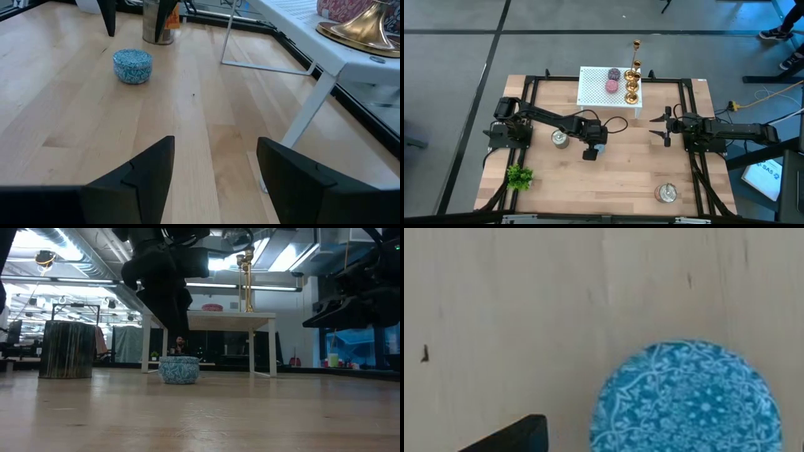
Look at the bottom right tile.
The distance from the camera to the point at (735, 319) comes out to 17.8cm.
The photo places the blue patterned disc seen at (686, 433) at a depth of 13.8cm.
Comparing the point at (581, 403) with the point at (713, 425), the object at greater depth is the point at (581, 403).
